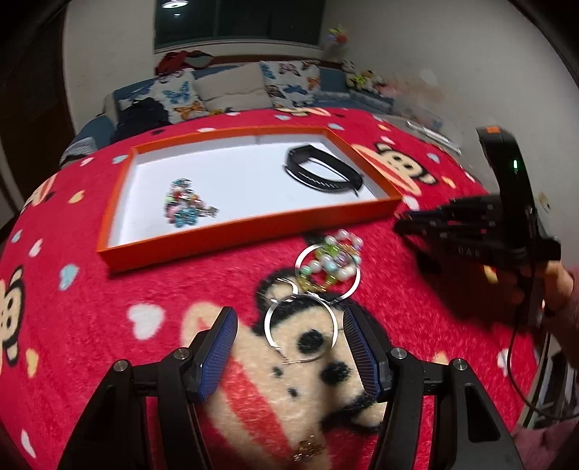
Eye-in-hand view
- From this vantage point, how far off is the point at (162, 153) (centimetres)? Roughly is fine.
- 25 centimetres
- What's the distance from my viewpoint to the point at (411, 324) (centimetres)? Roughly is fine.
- 15 centimetres
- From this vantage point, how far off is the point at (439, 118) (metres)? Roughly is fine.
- 1.38 metres
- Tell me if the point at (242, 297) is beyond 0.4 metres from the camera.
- no
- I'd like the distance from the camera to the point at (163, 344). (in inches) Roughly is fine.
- 5 inches
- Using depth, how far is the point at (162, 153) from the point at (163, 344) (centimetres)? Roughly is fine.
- 25 centimetres
